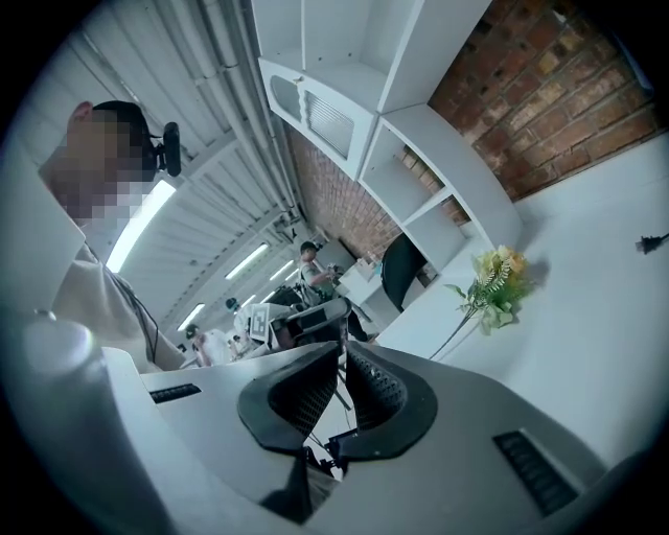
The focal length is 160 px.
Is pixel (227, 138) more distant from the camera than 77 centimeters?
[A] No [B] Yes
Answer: B
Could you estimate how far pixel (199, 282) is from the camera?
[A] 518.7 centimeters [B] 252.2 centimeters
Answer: B
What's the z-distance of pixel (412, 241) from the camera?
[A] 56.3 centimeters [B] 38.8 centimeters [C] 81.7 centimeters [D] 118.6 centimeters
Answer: A
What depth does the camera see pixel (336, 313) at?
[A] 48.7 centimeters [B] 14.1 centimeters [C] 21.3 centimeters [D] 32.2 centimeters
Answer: C
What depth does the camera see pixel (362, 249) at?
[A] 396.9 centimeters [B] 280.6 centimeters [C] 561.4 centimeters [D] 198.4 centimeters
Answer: D
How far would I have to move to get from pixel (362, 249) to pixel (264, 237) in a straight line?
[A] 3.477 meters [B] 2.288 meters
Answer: B
